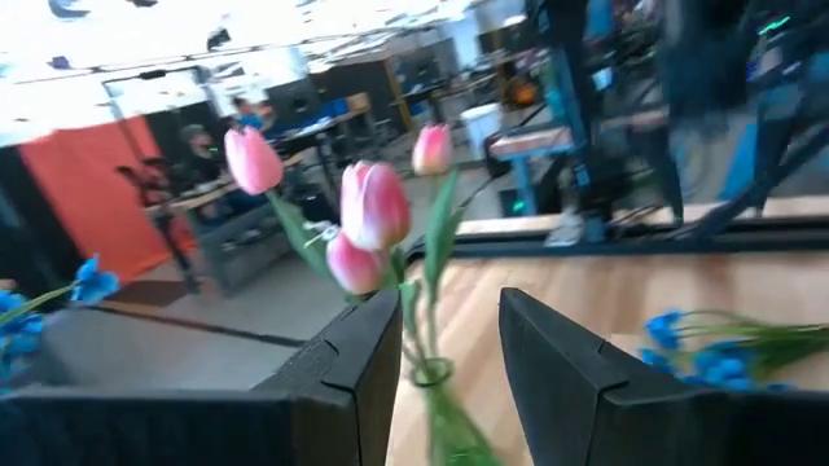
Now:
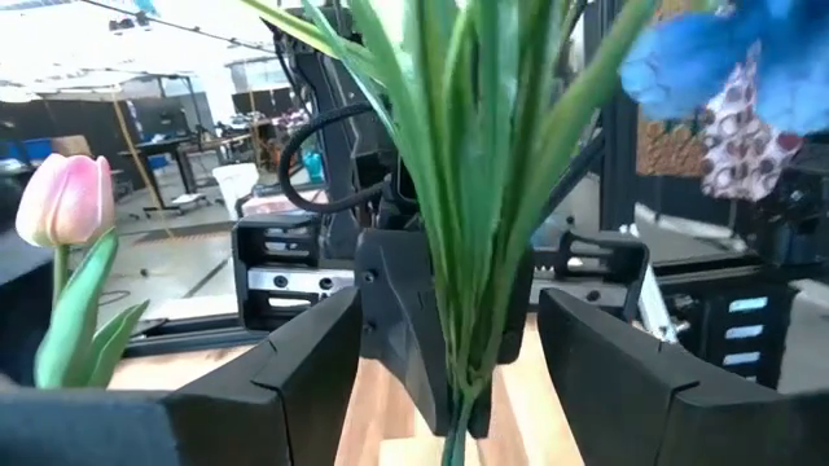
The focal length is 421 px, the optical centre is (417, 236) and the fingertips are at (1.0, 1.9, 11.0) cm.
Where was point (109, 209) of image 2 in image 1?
[452, 157]
